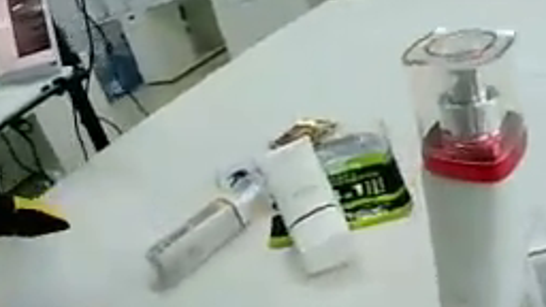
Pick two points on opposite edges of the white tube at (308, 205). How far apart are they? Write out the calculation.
Physical size ≈ 4.2 cm
Edge pixels: (282, 217), (333, 195)
Apparent size = √((333 - 282)² + (217 - 195)²) = 56 px
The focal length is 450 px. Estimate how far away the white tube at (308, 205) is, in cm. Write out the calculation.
Depth = focal length · physical size / apparent size = 450 · 4.2 / 56 = 33.8 cm
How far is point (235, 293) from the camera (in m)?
0.320
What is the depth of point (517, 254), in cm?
17.4
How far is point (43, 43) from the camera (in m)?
0.700
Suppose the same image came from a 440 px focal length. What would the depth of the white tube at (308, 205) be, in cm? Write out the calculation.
Depth = focal length · physical size / apparent size = 440 · 4.2 / 56 = 33.0 cm
